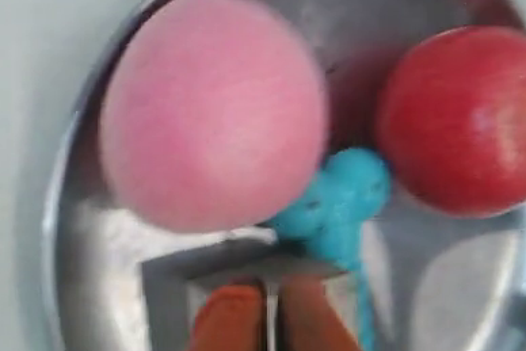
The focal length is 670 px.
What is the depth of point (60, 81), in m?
0.246
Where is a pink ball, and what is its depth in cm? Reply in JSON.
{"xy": [214, 121], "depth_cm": 20.3}
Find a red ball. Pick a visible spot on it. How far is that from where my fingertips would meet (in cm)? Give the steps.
Where the fingertips would meet: pixel (278, 324), depth ≈ 12.0 cm
Red ball: pixel (477, 111), depth ≈ 26.0 cm
Forward = object depth - fingertip depth = 26.0 - 12.0 = 14.0 cm
Right of the fingertips ≈ 8.0 cm
Down from the fingertips ≈ -4.5 cm
Total distance = sqrt(forward^2 + right^2 + down^2) = sqrt(14.0^2 + 8.0^2 + (-4.5)^2) = 16.7 cm
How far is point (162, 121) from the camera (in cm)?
20.7
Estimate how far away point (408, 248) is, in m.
0.323
